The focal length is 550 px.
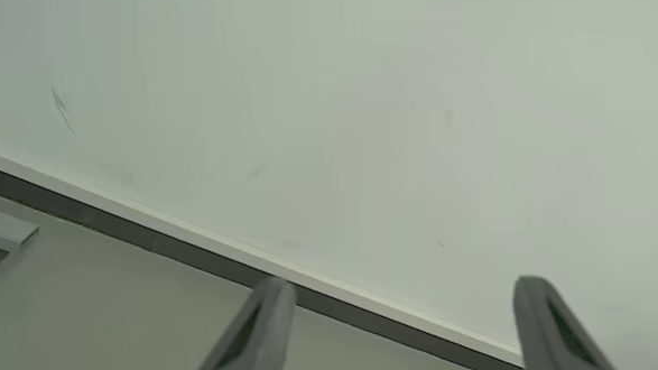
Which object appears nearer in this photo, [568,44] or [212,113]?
[568,44]

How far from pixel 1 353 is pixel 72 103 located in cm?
32.8

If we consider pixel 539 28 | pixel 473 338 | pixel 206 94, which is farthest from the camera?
pixel 473 338

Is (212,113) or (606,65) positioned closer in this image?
(606,65)

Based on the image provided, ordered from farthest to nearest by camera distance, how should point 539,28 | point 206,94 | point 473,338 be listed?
point 473,338 > point 206,94 > point 539,28

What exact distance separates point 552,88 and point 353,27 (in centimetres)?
25.1

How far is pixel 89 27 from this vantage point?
2.365 ft

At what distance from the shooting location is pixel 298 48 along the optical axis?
2.269 feet

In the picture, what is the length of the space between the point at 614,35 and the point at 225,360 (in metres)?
0.671

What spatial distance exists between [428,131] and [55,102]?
0.491 meters

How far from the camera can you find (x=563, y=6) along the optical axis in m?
0.621

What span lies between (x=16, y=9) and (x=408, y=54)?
48.0cm

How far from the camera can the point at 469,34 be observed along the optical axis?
651 millimetres

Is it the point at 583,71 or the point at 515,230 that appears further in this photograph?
the point at 515,230

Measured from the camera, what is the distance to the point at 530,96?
669 millimetres

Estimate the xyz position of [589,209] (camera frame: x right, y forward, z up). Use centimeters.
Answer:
(35.7, 71.6, -3.1)

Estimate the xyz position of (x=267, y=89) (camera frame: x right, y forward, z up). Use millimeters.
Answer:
(-74, 718, 118)

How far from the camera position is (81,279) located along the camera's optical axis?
75.6 cm

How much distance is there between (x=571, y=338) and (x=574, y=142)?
0.664 metres

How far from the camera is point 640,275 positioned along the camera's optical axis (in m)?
0.746

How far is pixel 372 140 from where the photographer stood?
0.726 m

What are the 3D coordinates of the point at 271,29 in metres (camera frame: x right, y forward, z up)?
(-0.065, 0.686, 0.183)

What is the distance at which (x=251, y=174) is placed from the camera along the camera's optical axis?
77.3 centimetres
